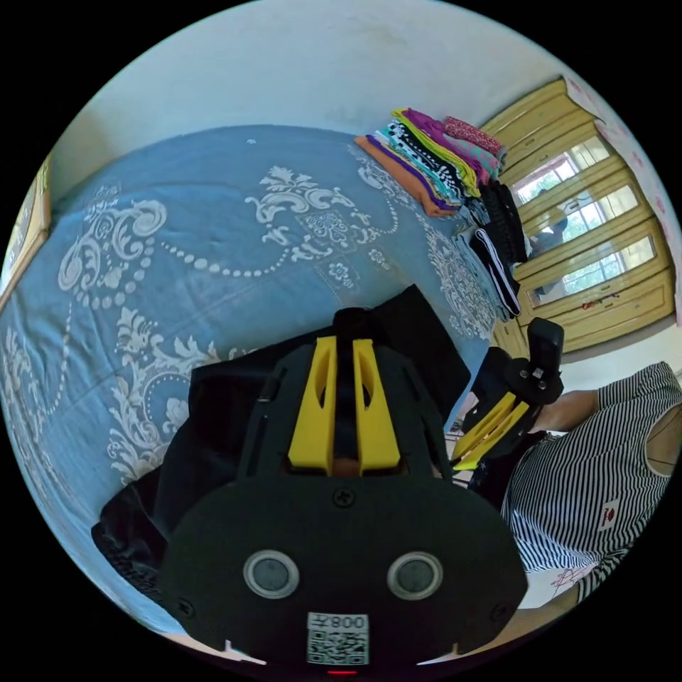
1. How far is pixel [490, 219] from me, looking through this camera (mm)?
Roughly 771 millimeters.
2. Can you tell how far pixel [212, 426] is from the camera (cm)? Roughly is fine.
That's 20 centimeters.
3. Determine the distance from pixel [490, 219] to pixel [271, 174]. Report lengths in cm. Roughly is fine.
~109 centimeters
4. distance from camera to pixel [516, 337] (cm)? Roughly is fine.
Roughly 152 centimeters.
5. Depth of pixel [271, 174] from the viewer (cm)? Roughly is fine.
34 centimeters from the camera.
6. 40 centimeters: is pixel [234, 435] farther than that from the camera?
Nope.
